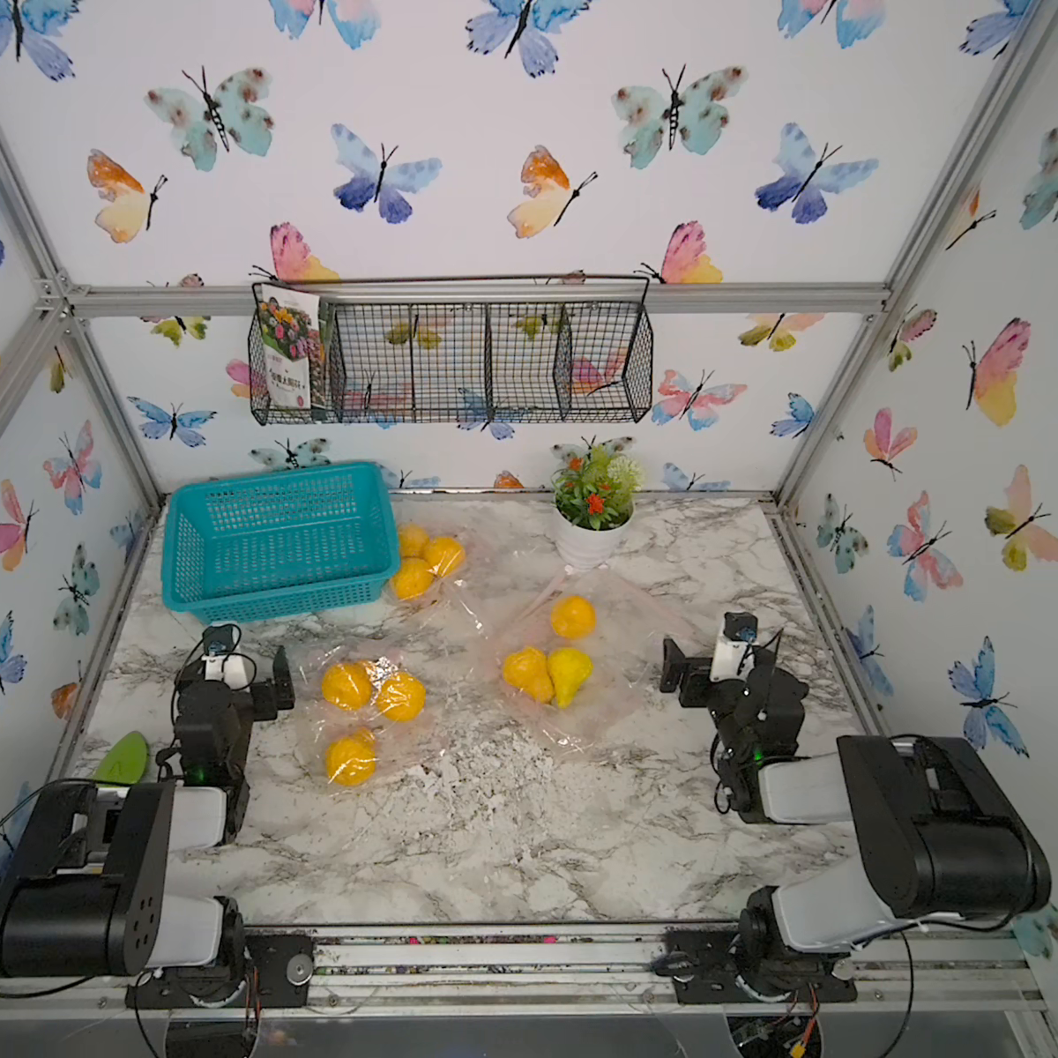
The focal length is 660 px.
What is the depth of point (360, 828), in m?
0.859
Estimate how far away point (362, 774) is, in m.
0.856
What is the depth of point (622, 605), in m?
1.081
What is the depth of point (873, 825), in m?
0.488
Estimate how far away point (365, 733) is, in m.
0.903
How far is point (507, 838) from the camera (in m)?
0.851
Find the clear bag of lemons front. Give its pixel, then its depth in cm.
(365, 710), 90.4 cm
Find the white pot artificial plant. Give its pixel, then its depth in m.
(595, 502), 1.014 m
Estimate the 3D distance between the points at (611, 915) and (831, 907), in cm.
28.7
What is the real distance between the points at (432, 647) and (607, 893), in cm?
41.1
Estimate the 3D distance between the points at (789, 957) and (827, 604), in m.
0.676
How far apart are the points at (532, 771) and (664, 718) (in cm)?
21.0
